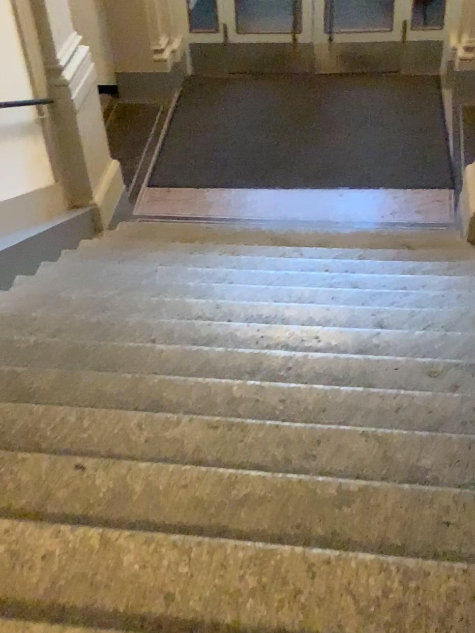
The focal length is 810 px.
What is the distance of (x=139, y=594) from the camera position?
1.79 meters

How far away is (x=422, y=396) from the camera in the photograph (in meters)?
2.92

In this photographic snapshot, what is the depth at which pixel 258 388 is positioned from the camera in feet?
9.65

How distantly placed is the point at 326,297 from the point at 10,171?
202 cm

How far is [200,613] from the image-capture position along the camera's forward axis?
5.70ft

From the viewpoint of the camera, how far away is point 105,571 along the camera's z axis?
1827 mm

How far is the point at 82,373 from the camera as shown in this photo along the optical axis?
120 inches

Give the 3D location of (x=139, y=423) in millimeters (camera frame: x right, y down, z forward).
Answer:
(-321, 350, 2635)

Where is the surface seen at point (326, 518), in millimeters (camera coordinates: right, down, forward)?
(231, 522, 2075)

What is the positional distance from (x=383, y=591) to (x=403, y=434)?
897 mm

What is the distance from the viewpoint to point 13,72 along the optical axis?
15.7ft

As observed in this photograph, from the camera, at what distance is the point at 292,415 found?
2732 millimetres

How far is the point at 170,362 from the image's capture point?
3.18m

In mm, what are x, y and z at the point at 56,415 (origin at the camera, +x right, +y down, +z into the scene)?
(-605, 330, 2668)
